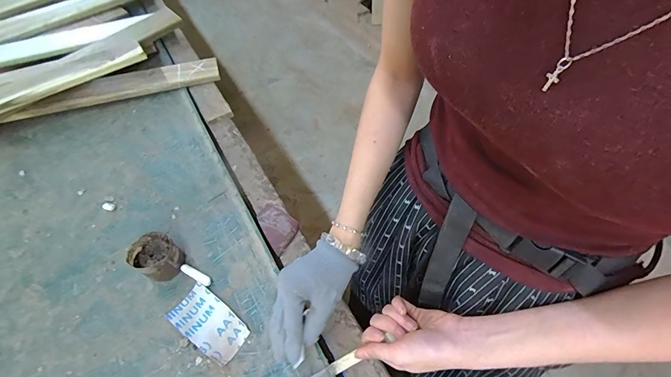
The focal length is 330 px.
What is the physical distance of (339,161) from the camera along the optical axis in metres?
1.530

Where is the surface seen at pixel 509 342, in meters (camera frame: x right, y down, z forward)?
(0.149, 0.132, 0.286)

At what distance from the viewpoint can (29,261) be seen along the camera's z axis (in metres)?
0.467

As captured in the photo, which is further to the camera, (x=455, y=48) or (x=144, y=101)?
(x=144, y=101)

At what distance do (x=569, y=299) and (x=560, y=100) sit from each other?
0.227 meters

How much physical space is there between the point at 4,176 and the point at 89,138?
13.4 centimetres

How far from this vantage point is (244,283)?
44.1 cm

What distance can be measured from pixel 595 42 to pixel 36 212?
67.9 centimetres

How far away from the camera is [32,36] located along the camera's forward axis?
27.85 inches

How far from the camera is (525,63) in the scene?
15.2 cm

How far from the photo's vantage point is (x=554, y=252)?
270 millimetres

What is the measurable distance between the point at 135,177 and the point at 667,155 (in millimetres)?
616

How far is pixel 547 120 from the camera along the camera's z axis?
0.153 metres

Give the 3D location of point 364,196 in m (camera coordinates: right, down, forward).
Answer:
(0.033, 0.009, 0.374)

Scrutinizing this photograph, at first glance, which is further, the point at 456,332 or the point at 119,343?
the point at 119,343

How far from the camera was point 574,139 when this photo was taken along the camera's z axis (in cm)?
14.6

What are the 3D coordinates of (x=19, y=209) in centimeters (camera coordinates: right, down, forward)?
(-48.8, 3.2, 51.5)

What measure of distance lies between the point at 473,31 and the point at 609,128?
0.245ft

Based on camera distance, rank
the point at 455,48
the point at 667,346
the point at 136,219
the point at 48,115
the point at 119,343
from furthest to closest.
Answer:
the point at 48,115, the point at 136,219, the point at 119,343, the point at 667,346, the point at 455,48

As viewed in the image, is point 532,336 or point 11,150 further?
point 11,150

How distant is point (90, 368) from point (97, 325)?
0.048 meters

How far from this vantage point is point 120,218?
508 millimetres

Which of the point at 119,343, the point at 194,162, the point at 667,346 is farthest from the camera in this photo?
the point at 194,162
